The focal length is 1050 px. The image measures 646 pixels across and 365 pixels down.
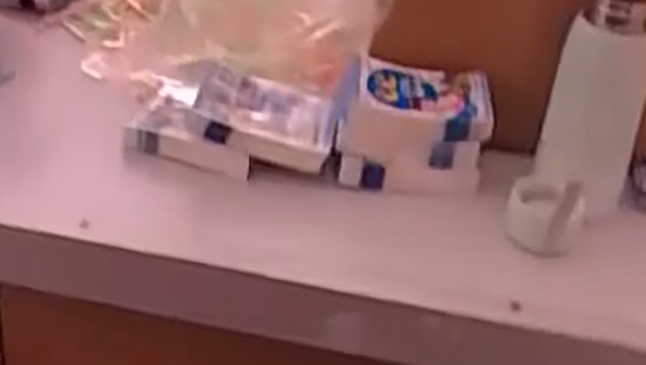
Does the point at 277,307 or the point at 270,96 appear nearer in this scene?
the point at 277,307

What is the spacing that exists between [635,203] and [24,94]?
57.1 cm

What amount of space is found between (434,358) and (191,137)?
234 millimetres

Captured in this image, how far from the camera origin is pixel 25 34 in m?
0.96

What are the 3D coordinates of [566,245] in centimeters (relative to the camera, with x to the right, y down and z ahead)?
(16.5, 4.3, 71.7)

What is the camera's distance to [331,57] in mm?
783

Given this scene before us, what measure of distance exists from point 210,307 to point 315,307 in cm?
7.2

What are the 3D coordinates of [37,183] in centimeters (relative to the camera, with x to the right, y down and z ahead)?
(-28.2, 0.1, 104.1)

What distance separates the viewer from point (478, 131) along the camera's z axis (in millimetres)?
729

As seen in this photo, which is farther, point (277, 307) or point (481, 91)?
point (481, 91)

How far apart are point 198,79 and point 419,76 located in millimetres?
163

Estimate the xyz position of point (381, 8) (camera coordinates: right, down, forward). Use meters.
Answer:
(0.043, -0.127, 0.762)

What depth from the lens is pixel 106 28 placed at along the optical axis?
3.000 feet

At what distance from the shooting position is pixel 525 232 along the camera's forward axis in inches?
28.02

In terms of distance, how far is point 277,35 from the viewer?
2.572 ft

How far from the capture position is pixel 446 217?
29.99 inches

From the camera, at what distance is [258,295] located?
0.68m

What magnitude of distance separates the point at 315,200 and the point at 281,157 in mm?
40

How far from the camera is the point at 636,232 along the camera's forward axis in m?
0.75

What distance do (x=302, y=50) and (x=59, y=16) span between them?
0.28 meters

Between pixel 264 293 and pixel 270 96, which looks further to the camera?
pixel 270 96
